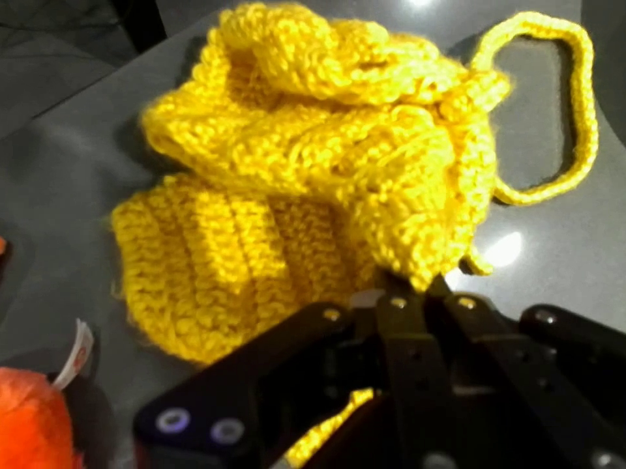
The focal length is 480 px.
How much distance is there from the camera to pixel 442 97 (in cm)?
17.2

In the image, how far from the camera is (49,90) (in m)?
1.095

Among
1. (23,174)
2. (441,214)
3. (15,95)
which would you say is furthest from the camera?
(15,95)

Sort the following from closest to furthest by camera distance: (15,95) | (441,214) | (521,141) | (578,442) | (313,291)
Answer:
(578,442)
(441,214)
(313,291)
(521,141)
(15,95)

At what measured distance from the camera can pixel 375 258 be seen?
0.478 ft

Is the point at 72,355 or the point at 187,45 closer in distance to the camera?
the point at 72,355

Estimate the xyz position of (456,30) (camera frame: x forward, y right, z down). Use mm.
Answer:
(256, 77, -110)

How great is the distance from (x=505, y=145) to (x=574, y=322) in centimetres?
16.0

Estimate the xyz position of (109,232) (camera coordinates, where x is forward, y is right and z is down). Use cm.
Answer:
(22.9, -9.7, -0.1)

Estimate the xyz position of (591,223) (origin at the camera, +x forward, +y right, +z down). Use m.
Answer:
(0.262, 0.154, -0.006)

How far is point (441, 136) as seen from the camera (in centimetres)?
16.5

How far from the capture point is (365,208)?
0.150 metres

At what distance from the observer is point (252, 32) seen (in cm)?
17.7

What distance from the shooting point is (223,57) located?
19.3 cm

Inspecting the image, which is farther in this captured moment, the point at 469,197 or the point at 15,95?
the point at 15,95

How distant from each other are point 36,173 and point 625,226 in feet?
1.009

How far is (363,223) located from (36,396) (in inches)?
5.13

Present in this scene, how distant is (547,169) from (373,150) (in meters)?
0.146

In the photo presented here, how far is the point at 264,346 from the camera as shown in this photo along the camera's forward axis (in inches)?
4.18

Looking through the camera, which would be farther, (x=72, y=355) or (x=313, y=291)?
(x=72, y=355)

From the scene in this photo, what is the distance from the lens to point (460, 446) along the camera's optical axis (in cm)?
7.2

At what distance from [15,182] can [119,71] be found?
0.071 metres

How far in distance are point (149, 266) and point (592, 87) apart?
252 millimetres
